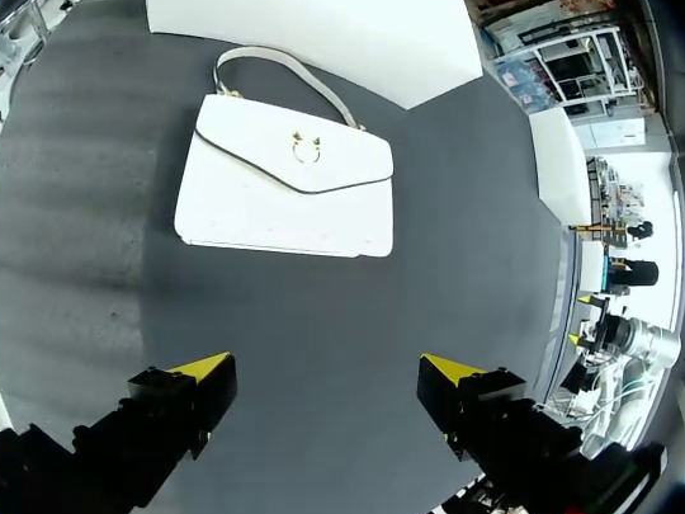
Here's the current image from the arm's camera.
Q: Need to know the nearer one: pixel 438,306 or the handbag at 289,180.
A: handbag at 289,180
Q: Is pixel 357,494 in front of pixel 289,99, as seen from the camera?
A: No
Q: Of the two, pixel 303,387 and pixel 486,191, which is closest to the camera?
A: pixel 303,387
Q: What's the distance to pixel 313,260 from the camera position? Measure in metres. Round it.
A: 0.30
Q: is pixel 258,88 closer than 0.1 m to the camera
A: No
Q: Straight-line distance, pixel 438,306 to the handbag at 289,180? Measure in metres. Round it.
A: 0.31
Q: Say how far pixel 303,387 is from pixel 486,191. Measure in metres. Round it.
A: 0.48
